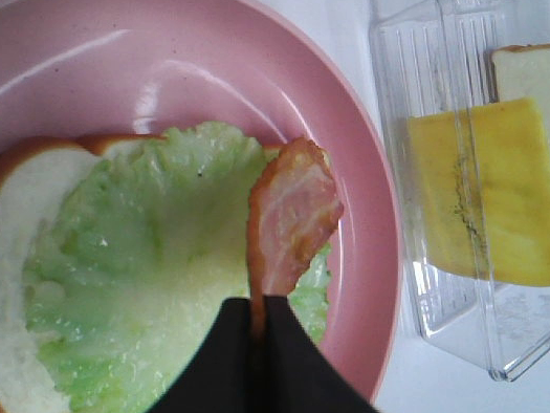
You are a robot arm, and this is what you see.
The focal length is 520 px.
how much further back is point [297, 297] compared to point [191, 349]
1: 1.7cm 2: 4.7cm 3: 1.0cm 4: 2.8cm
4
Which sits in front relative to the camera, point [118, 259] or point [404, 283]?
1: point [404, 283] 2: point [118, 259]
2
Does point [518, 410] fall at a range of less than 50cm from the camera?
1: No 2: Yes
2
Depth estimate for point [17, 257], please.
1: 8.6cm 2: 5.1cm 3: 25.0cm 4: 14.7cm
4
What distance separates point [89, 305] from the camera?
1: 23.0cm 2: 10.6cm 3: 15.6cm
3
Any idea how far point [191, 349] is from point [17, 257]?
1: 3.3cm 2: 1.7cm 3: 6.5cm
3
